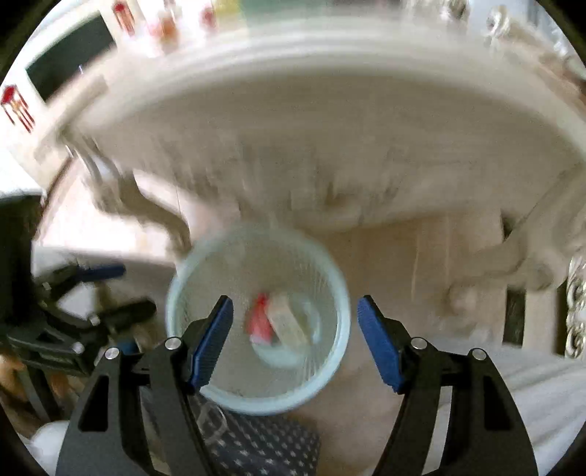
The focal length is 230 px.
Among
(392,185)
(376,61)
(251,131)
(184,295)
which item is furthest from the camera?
(184,295)

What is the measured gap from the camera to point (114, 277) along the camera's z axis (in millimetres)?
175

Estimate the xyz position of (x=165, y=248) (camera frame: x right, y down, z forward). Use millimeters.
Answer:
(-357, 19, 539)

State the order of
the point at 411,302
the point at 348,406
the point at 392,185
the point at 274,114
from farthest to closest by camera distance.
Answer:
the point at 411,302 → the point at 348,406 → the point at 392,185 → the point at 274,114

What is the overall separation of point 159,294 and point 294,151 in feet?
1.530

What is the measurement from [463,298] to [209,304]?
1.627ft

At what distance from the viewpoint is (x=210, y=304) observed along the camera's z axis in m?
0.359

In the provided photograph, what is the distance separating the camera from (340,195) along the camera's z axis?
0.192m

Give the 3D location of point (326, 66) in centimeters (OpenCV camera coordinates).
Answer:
(1.1, -6.7, 6.6)

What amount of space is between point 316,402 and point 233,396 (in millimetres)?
235

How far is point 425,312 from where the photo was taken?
16.50 inches

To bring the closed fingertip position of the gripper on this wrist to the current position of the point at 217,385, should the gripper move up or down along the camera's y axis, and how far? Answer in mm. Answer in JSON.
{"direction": "down", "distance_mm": 160}

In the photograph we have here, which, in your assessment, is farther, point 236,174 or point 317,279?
point 317,279

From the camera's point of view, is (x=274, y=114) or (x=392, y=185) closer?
(x=274, y=114)

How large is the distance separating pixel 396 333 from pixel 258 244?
0.272 m

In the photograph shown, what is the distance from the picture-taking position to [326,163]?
15.6 cm

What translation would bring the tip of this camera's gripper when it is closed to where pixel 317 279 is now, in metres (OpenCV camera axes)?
(0.028, 0.018, 0.188)

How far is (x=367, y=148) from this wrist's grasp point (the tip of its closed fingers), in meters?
0.106

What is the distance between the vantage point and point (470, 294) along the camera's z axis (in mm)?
357

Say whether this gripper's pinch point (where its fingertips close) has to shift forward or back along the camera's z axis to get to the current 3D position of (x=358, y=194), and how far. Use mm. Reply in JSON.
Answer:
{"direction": "forward", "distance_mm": 58}

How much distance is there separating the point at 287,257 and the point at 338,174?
196 mm

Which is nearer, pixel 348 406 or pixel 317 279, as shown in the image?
pixel 317 279

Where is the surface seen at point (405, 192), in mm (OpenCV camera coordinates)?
(91, -41, 171)

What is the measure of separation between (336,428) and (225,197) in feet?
1.599

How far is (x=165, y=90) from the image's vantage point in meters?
0.085

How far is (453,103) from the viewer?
66 millimetres

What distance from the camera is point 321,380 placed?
0.731ft
